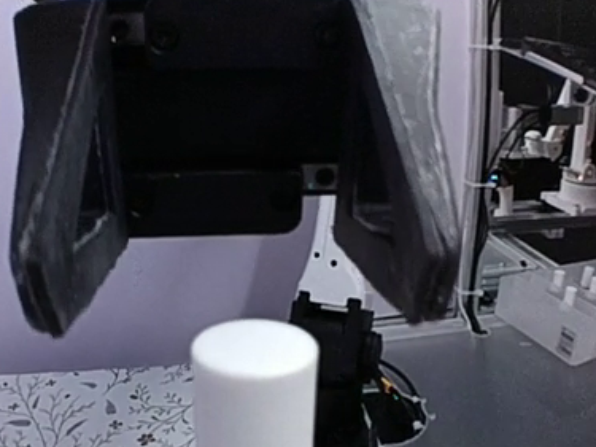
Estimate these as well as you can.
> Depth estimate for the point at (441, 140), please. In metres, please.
0.090 m
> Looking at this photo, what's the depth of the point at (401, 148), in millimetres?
86 mm
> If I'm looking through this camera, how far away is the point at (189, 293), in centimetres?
69.7 cm
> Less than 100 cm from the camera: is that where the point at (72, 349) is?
Yes
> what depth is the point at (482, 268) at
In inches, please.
29.5 in
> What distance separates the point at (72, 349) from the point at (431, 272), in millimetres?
718 mm
